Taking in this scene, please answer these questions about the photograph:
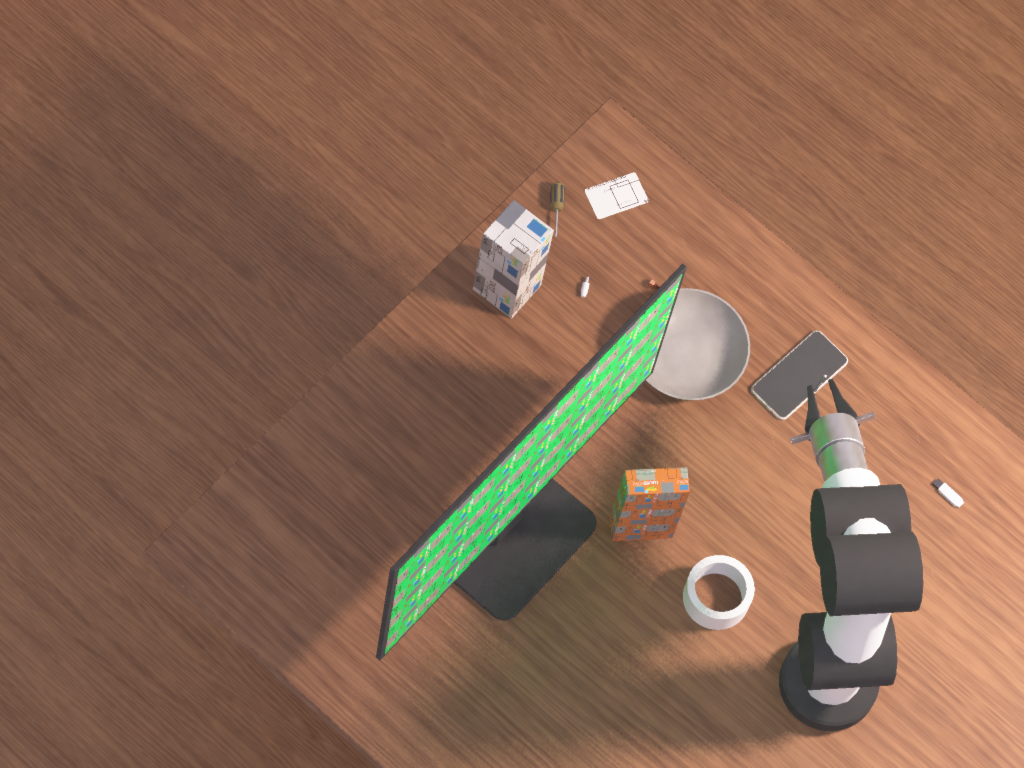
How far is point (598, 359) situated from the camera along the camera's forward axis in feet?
14.816

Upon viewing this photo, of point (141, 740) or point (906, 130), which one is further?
point (906, 130)

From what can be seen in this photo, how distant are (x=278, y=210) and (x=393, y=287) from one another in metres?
0.250

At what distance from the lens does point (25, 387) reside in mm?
5782

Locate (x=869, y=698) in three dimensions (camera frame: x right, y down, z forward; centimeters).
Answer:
(51.4, 45.2, 483.3)

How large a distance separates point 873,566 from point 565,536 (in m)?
0.585

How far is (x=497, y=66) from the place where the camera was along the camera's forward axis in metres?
6.103

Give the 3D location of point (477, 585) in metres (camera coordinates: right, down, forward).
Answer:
(-0.050, 0.292, 4.874)

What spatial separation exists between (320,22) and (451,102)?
0.284 m

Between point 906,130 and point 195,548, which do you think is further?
point 906,130

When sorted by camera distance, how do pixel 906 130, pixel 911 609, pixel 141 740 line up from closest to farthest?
pixel 911 609
pixel 141 740
pixel 906 130

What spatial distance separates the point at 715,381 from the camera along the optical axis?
16.504 feet

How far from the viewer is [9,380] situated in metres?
5.784

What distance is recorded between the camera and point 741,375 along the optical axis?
500.4 cm

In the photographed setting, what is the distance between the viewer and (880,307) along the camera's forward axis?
5983 millimetres

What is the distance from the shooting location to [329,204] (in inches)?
234.91

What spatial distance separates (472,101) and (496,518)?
5.065 feet

